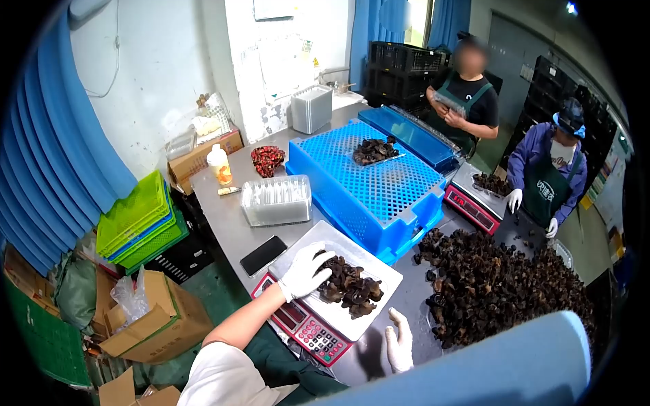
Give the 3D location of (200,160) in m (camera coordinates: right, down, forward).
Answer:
(-0.675, -0.235, 0.989)

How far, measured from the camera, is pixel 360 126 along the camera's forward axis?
871 mm

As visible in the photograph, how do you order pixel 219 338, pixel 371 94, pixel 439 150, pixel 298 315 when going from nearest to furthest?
pixel 219 338 → pixel 298 315 → pixel 439 150 → pixel 371 94

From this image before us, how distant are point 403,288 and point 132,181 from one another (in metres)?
1.561

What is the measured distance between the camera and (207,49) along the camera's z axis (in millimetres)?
864

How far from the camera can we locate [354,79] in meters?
1.687

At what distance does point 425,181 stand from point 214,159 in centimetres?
81.3

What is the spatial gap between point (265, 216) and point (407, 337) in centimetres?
55.0

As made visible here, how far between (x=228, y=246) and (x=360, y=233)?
0.447 meters

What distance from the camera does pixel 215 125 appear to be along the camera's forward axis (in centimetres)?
103.0

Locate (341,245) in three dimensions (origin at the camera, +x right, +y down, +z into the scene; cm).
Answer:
(4.5, 11.7, 57.4)

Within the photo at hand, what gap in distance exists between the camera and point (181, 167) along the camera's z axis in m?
0.917

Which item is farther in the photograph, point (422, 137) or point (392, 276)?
point (422, 137)

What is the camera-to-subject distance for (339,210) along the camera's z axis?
0.696 metres

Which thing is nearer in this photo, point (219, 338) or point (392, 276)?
point (219, 338)

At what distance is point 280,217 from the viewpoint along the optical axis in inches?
27.33

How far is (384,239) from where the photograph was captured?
1.886 feet

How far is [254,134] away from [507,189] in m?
1.309

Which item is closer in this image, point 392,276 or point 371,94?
point 392,276

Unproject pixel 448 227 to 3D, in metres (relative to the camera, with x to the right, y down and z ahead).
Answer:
(0.494, 0.097, 0.735)

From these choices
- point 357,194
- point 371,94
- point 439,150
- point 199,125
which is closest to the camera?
point 357,194

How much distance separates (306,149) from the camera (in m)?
0.763

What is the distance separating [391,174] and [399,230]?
20.3 centimetres
